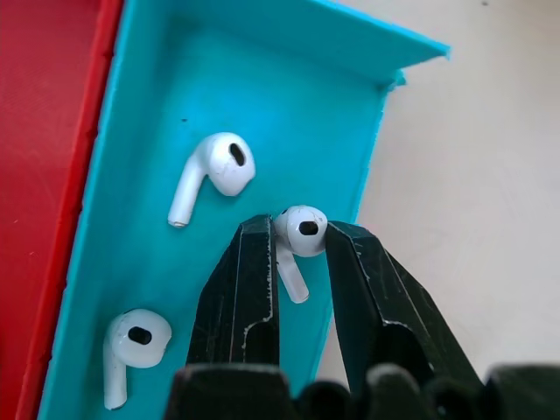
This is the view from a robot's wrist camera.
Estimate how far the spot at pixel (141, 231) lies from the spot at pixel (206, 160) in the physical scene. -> ~0.030 m
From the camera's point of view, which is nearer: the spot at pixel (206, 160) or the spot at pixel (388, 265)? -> The spot at pixel (388, 265) is nearer.
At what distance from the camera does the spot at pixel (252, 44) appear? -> Roughly 0.106 m.
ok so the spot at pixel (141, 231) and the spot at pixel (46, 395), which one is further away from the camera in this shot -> That would be the spot at pixel (141, 231).
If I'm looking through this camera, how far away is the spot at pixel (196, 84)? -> Estimated at 0.103 m.
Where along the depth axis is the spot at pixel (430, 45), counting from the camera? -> It's about 0.085 m away.
